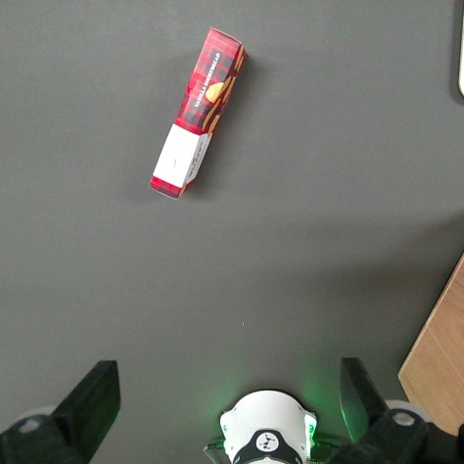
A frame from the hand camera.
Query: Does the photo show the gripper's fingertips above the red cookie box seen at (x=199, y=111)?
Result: No.
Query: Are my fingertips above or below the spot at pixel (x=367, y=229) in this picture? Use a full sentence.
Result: The fingertips appear below the spot at pixel (x=367, y=229) in the picture.
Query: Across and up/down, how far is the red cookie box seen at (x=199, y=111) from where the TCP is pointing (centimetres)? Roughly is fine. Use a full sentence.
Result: Along its own axes, the gripper should go toward the red cookie box by 6 cm to the left and 16 cm up.
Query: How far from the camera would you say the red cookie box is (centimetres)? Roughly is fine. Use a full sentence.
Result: The red cookie box has a depth from the camera of 47 cm.
